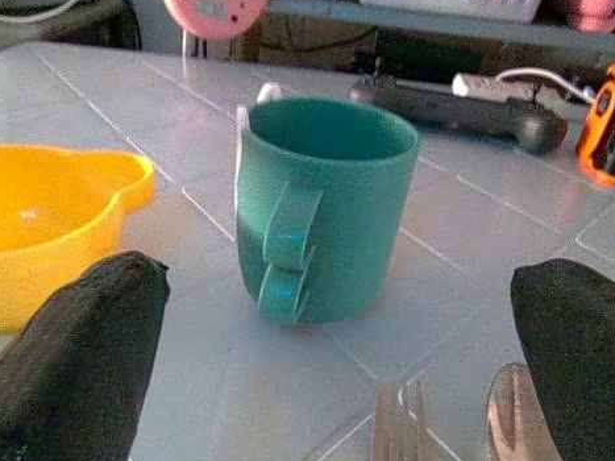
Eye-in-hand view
point-to-point distance the spoon at (528,460)–the mug at (325,206): 113 millimeters
width across the mug at (325,206): 70 millimeters
the mug at (325,206) depth: 198 millimeters
